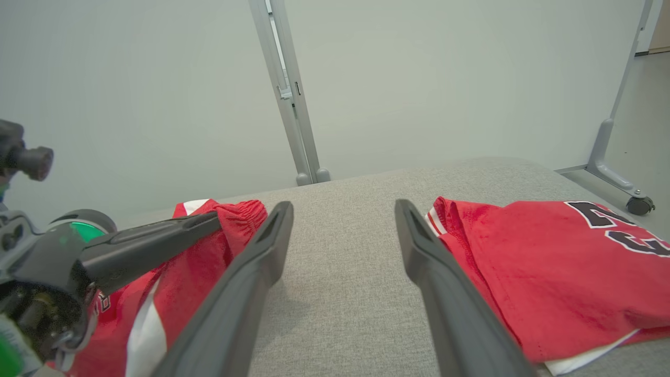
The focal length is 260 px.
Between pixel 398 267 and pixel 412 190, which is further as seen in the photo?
pixel 412 190

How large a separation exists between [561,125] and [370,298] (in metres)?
0.766

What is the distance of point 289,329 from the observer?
0.227m

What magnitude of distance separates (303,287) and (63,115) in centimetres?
78.3

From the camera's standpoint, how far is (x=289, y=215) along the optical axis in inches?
4.11

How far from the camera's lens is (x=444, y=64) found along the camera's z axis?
0.593 m

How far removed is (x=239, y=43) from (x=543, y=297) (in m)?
0.652

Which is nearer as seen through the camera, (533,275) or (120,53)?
(533,275)

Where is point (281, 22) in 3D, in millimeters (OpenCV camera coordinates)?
(-112, -357, 548)

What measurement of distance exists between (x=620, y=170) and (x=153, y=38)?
1.362 metres

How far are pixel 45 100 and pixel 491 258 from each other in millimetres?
959

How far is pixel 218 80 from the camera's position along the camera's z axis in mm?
590

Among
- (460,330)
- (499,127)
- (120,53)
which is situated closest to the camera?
(460,330)

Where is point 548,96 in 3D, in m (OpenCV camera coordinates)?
(0.541, -0.231, 0.632)

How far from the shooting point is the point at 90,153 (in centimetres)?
65.9

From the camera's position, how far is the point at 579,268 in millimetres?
205

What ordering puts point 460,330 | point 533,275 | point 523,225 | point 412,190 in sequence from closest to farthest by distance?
point 460,330, point 533,275, point 523,225, point 412,190

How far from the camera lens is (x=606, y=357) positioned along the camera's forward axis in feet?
0.574

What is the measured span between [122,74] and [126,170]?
255 millimetres

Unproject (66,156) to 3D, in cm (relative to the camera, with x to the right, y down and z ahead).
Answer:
(-71.4, -8.5, 65.9)

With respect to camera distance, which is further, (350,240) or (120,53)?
(120,53)

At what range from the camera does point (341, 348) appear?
207 mm

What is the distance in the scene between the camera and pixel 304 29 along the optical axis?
0.556 m
